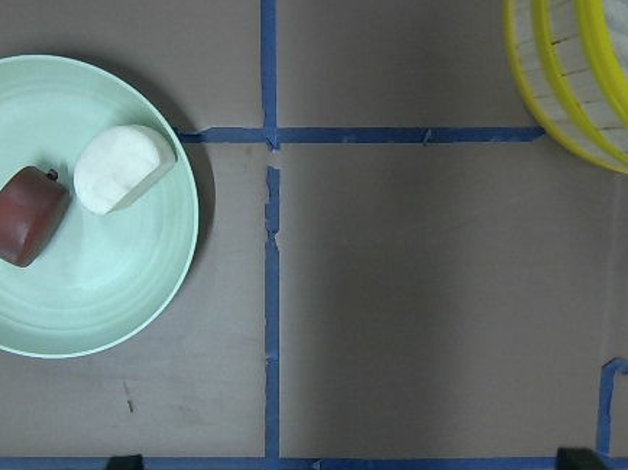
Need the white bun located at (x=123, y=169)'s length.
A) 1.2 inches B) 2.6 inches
B

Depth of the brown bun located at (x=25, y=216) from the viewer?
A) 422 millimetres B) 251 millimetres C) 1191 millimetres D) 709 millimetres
A

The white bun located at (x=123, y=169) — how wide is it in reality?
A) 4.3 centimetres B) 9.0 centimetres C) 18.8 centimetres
A

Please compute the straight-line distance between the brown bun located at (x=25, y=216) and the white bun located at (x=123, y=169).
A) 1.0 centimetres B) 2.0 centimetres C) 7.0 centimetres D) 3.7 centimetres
C

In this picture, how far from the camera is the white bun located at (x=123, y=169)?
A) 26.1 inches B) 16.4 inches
B

